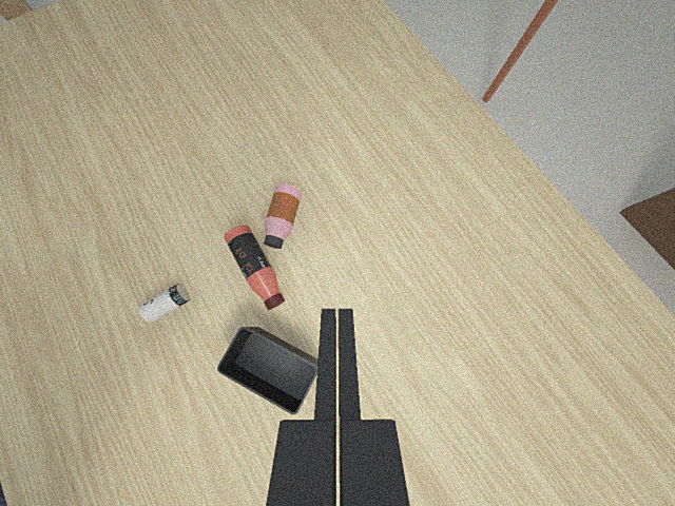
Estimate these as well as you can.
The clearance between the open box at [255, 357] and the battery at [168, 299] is 10.8 centimeters.
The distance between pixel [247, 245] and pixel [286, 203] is 9.0 centimeters.
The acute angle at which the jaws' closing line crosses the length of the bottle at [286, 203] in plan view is 77 deg.
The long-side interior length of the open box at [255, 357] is 11.6 centimeters.
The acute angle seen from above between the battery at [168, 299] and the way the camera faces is 55 deg.
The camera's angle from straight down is 15 deg.
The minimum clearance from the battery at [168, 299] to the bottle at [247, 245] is 9.5 centimeters.
